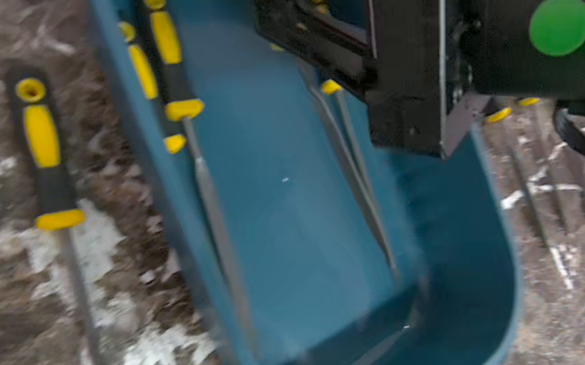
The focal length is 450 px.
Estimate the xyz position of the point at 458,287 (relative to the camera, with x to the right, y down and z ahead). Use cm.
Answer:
(9.8, 5.8, 25.4)

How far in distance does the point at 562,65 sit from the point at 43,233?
0.20 metres

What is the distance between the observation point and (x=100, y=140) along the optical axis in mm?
218

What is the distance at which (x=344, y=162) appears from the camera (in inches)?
10.70

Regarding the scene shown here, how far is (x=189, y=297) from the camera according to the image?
0.21 metres

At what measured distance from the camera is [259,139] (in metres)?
0.25

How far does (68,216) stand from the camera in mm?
193

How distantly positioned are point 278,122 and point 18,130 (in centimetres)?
11.8

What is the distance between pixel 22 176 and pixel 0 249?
0.03 m

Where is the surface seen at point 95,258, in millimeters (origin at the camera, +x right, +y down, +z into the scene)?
(-82, 31, 203)

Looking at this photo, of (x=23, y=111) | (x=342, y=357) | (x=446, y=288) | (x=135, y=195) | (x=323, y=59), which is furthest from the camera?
(x=446, y=288)

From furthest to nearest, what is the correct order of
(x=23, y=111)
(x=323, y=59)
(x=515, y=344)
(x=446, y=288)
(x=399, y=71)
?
(x=515, y=344), (x=446, y=288), (x=23, y=111), (x=323, y=59), (x=399, y=71)

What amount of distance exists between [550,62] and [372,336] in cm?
17.4

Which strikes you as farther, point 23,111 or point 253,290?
point 253,290

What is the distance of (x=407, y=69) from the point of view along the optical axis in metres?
0.12

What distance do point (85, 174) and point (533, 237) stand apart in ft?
1.05

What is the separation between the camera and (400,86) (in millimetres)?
127

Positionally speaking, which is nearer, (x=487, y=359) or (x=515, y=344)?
(x=487, y=359)

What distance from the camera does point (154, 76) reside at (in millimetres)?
222

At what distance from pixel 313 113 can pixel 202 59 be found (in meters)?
0.07

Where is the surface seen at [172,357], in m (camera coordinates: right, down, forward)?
(-0.053, 0.074, 0.204)

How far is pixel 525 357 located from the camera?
0.31m

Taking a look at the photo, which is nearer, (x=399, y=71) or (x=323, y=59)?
(x=399, y=71)
